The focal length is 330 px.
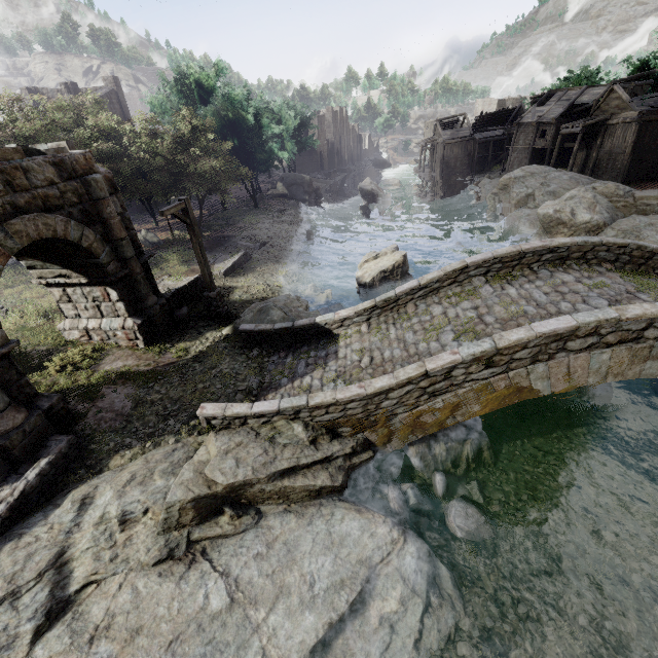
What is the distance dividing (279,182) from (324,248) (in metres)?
25.2

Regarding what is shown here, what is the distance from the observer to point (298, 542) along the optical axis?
665 centimetres

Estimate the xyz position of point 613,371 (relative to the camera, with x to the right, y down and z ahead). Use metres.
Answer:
(5.80, 0.87, 6.71)

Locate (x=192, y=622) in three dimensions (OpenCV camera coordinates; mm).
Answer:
(-2340, 5043, 5652)

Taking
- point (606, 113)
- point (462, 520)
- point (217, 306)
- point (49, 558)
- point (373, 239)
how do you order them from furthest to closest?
point (606, 113)
point (373, 239)
point (217, 306)
point (462, 520)
point (49, 558)

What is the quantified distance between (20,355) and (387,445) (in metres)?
11.9

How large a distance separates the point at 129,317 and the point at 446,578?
1178 centimetres

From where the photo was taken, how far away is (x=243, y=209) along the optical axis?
35.0 m

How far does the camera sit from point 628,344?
6414 mm

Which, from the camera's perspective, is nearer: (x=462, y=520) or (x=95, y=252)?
(x=462, y=520)

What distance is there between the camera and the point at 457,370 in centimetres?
701

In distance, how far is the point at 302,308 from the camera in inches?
534

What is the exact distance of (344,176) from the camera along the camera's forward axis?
72625 millimetres

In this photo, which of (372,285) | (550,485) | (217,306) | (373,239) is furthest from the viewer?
(373,239)

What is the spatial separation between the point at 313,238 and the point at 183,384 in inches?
791

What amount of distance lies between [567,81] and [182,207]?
69178 mm

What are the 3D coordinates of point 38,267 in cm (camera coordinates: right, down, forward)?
(-929, -196, 1052)

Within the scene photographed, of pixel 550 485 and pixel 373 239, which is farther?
pixel 373 239

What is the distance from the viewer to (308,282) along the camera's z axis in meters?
19.3

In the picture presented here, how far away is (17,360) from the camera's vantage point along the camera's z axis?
35.1 ft

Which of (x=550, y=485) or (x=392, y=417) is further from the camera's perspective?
(x=550, y=485)

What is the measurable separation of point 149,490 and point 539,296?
1022 cm

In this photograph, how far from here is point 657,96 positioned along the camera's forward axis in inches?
1128
